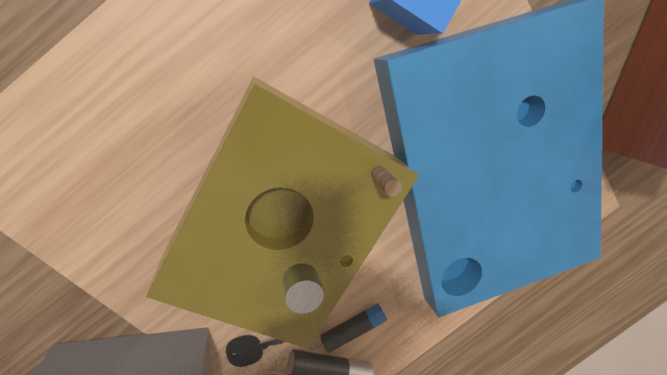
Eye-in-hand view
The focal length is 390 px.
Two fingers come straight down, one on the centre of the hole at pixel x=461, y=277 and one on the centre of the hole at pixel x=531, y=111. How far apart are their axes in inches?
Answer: 4.7
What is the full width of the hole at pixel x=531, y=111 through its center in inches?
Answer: 0.8
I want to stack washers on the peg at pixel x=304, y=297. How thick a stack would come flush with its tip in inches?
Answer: 0.7
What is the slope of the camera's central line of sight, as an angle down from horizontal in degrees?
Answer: 67
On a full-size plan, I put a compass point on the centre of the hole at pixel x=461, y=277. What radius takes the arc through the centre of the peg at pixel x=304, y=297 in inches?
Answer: 4.6
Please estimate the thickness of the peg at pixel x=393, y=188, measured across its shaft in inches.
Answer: 0.3
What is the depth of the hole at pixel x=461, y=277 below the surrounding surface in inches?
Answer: 0.8
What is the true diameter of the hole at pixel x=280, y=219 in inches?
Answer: 1.4
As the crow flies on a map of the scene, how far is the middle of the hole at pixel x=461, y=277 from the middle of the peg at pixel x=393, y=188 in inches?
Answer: 4.4
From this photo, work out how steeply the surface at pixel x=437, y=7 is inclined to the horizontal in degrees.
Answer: 0
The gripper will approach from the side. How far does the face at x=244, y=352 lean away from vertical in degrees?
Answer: 90
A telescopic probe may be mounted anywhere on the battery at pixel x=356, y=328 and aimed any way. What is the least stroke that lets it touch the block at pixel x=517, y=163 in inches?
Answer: 1.3
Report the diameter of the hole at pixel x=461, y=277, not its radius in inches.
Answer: 1.2
